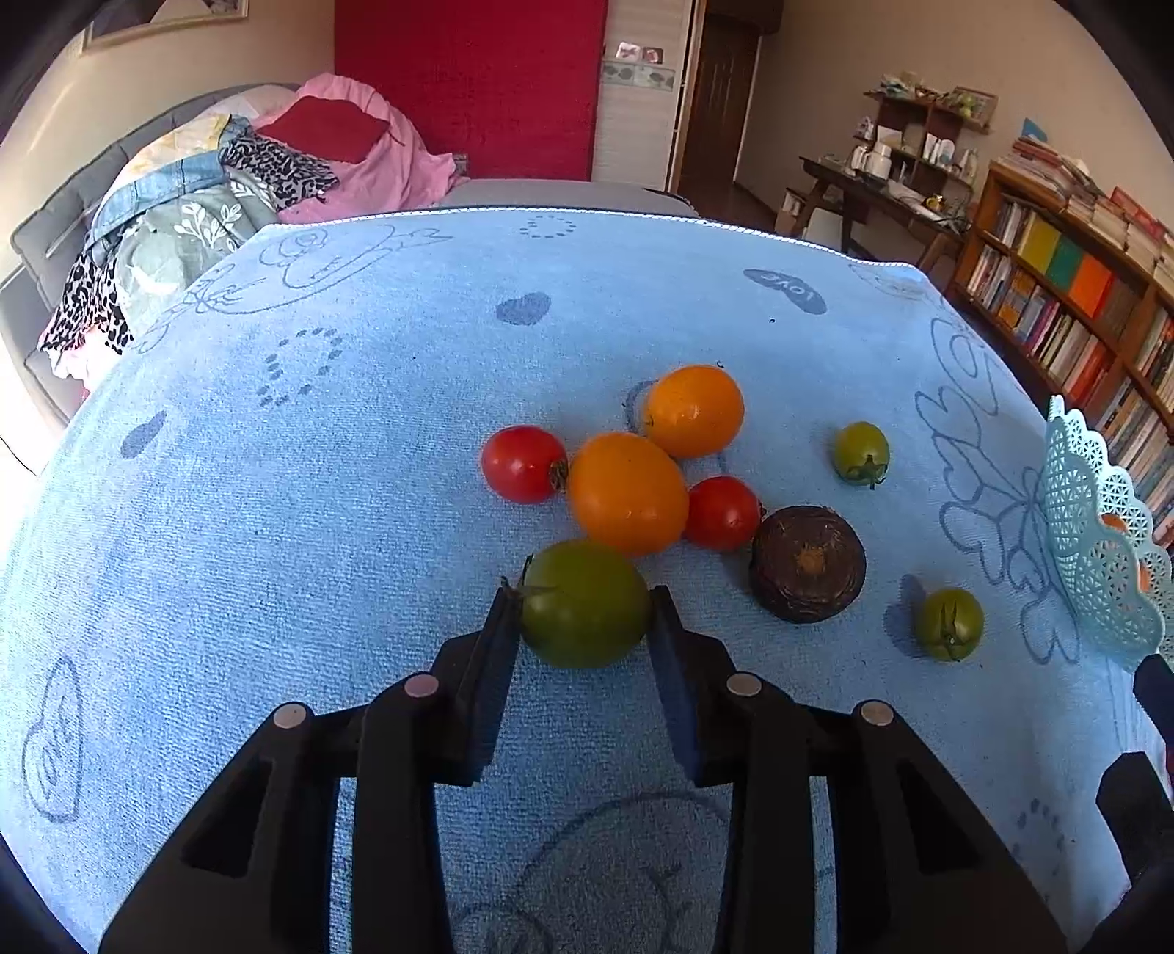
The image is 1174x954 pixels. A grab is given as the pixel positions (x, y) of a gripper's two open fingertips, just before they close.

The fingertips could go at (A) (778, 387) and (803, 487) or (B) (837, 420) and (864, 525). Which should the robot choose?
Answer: B

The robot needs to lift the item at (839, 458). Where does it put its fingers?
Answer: [[812, 434], [893, 503]]

